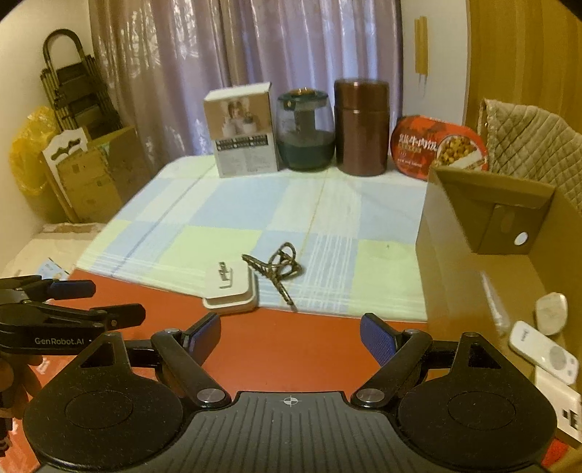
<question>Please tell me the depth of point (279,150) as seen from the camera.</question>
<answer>around 54.6 centimetres</answer>
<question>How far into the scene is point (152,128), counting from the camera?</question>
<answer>around 147.7 centimetres</answer>
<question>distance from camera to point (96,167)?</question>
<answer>around 91.0 centimetres</answer>
